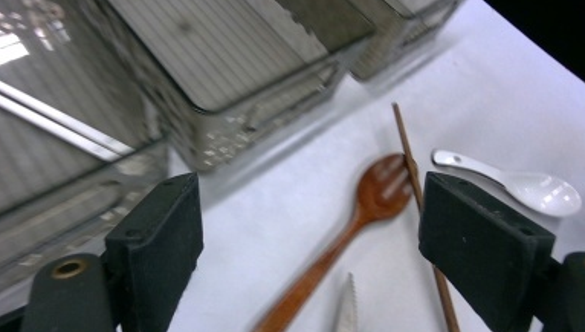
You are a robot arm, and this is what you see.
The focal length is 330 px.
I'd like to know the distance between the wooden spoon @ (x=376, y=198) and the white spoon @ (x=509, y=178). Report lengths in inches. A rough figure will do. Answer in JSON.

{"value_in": 6}

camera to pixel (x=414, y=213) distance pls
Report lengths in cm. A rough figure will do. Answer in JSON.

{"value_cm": 27}

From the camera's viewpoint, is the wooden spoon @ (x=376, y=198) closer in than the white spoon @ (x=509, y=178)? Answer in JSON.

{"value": true}

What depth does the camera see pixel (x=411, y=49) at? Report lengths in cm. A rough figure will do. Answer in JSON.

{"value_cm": 35}

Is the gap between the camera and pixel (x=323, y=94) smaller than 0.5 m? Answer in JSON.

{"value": true}

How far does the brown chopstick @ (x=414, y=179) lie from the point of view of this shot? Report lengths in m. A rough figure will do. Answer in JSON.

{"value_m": 0.27}

